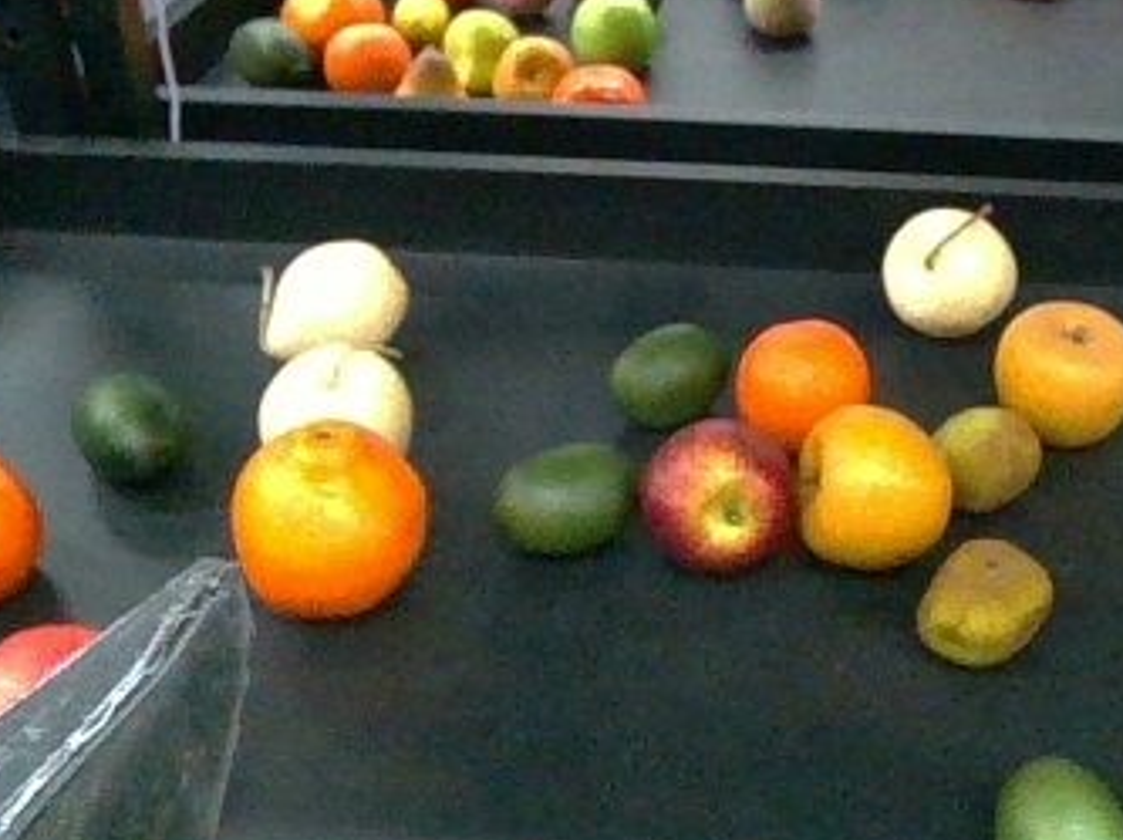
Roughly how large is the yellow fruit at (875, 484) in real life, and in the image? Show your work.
True size: about 8.7 cm
Edges: (875, 406), (875, 571)
Size in pixels = 571 - 406 = 165 px
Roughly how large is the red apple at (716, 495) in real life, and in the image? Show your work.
True size: about 7.9 cm
Edges: (642, 495), (794, 495)
Size in pixels = 794 - 642 = 152 px
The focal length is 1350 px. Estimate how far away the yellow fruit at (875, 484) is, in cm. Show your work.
Depth = focal length * true size / size in pixels = 1350 * 8.7 / 165 = 71.2 cm
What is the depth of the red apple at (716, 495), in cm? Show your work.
Depth = focal length * true size / size in pixels = 1350 * 7.9 / 152 = 70.2 cm
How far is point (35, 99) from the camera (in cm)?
99.8
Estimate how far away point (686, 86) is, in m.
1.306
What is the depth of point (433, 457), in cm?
80.4
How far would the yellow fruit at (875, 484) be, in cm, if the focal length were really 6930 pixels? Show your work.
Depth = focal length * true size / size in pixels = 6930 * 8.7 / 165 = 365.4 cm
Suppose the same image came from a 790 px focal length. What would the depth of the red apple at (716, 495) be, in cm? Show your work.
Depth = focal length * true size / size in pixels = 790 * 7.9 / 152 = 41.1 cm
